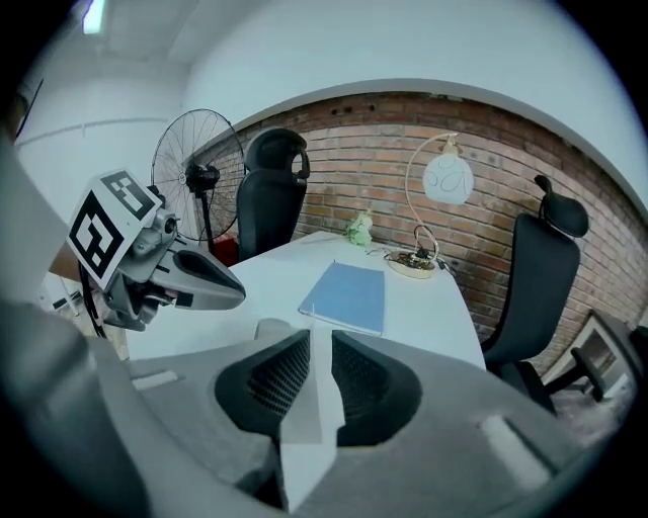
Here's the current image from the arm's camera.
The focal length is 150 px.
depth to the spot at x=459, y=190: 11 inches.
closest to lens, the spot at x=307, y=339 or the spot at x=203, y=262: The spot at x=307, y=339.
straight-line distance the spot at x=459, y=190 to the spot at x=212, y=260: 19 inches.
